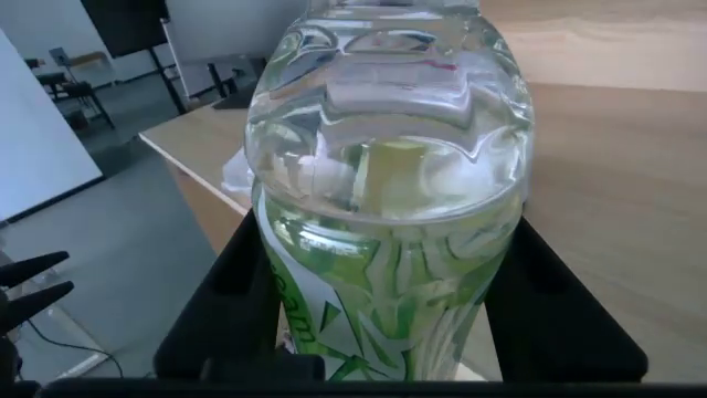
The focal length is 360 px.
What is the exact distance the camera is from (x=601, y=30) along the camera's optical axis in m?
0.510

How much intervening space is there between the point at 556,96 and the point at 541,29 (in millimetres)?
114

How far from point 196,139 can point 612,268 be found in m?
0.812

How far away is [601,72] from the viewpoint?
53.6 centimetres

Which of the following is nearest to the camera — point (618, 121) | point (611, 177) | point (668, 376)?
point (668, 376)

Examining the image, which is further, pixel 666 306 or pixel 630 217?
pixel 630 217

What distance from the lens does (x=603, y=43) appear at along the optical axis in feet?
1.691

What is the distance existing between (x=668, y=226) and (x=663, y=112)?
22.8cm

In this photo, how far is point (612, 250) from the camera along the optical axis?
0.985 feet

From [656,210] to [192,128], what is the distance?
0.930 m

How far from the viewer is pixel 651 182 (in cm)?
35.2

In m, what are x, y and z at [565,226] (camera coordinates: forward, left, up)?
(0.336, -0.202, -0.025)

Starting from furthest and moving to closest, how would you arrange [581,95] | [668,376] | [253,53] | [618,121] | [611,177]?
1. [253,53]
2. [581,95]
3. [618,121]
4. [611,177]
5. [668,376]

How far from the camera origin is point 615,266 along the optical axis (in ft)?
0.940

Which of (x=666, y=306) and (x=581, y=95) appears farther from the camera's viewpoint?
(x=581, y=95)

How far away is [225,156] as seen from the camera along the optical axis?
27.28 inches

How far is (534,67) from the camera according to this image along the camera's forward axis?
0.610 metres

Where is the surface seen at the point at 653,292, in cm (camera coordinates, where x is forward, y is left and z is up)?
(26.1, -22.3, -6.8)

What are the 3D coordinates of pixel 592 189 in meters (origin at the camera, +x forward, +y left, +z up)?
(0.366, -0.249, 0.010)

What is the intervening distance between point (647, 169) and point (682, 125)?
0.106m

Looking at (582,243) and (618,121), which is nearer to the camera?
(582,243)

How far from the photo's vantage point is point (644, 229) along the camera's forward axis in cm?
30.8

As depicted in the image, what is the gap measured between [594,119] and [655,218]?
20.8 cm
